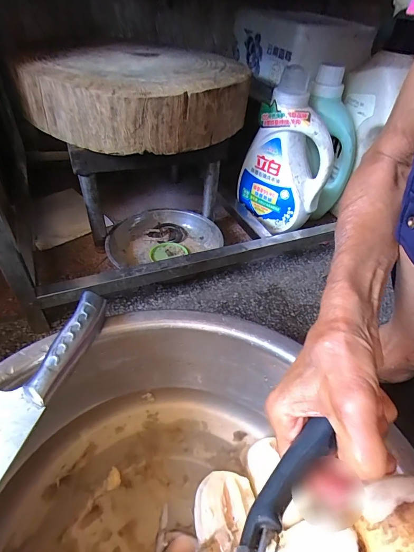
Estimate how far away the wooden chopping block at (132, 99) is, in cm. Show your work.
Edges: (20, 95), (248, 95)
True size ≈ 37.1 cm
Apparent size = 248 - 20 = 228 px
Focal length ≈ 320 px
Depth = focal length × true size / apparent size = 320 × 37.1 / 228 = 52.1 cm
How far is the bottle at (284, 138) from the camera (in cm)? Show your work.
Edges: (308, 74), (258, 221)
True size ≈ 30.1 cm
Apparent size = √((308 - 258)² + (221 - 74)²) = 155 px
Depth = focal length × true size / apparent size = 320 × 30.1 / 155 = 62.1 cm
